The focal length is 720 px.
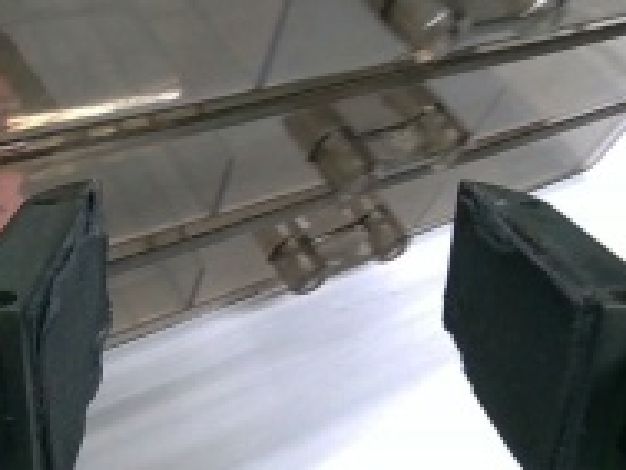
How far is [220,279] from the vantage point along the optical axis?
6.21 inches

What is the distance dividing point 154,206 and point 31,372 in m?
0.057

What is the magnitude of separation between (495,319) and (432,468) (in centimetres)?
8.0

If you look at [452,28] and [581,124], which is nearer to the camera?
[452,28]

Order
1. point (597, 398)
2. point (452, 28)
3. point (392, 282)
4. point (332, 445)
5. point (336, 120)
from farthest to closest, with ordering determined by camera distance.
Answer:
point (392, 282) → point (332, 445) → point (336, 120) → point (452, 28) → point (597, 398)

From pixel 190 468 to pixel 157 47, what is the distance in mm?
91

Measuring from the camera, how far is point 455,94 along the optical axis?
0.151 metres

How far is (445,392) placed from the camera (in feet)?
0.589

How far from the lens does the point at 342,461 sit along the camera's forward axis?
15.9 centimetres

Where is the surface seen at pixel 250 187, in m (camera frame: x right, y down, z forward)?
(-0.012, -0.009, 0.135)

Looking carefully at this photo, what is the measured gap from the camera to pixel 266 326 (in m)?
0.174

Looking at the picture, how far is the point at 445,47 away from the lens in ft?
0.372

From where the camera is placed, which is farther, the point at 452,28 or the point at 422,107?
the point at 422,107

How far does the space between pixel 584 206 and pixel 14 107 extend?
0.655ft

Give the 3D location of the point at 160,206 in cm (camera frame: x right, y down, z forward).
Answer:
(-2.7, -0.5, 12.4)

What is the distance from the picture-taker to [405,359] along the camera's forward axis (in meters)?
0.182

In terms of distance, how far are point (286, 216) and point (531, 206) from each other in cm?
6.2

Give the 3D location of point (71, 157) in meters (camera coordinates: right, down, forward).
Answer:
(-0.034, -0.011, 0.098)

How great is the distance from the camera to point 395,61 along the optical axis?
0.129 m

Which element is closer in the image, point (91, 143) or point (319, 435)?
point (91, 143)

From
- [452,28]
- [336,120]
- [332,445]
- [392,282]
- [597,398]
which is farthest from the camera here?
[392,282]

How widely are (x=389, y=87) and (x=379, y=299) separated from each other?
7.1 centimetres

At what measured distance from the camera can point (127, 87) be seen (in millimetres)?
95
